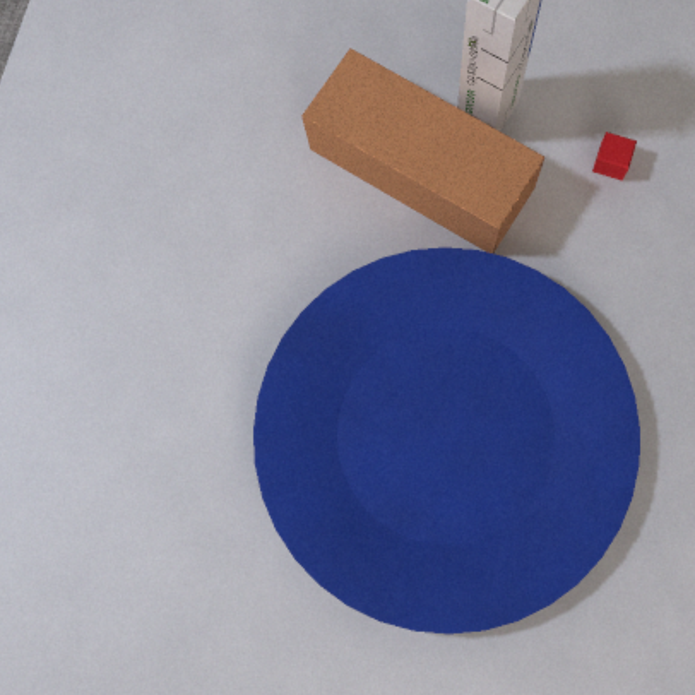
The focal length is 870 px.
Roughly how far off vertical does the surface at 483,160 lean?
approx. 90°
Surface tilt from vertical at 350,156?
approx. 0°
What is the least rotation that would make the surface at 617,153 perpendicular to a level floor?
approx. 88°
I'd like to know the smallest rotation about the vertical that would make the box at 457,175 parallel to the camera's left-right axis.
approx. 33°
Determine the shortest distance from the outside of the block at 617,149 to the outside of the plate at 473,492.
approx. 93mm
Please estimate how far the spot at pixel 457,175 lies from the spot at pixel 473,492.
approx. 212mm
